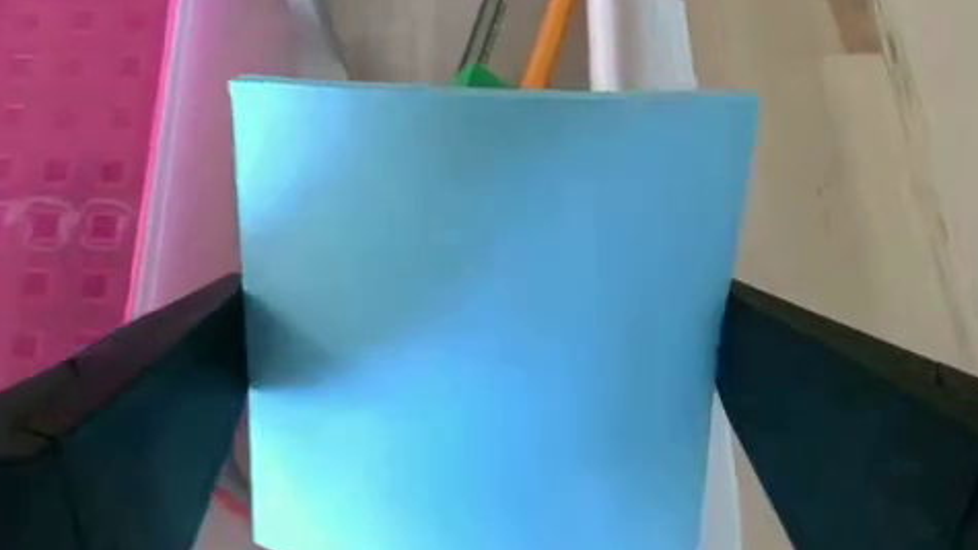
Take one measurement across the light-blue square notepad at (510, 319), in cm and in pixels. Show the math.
True span ~ 6.5 cm
Opposite edges: (248, 319), (719, 319)
Span in the image = 719 - 248 = 471 px
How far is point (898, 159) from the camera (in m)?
0.186
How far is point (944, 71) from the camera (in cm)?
19.2
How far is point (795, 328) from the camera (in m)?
0.085
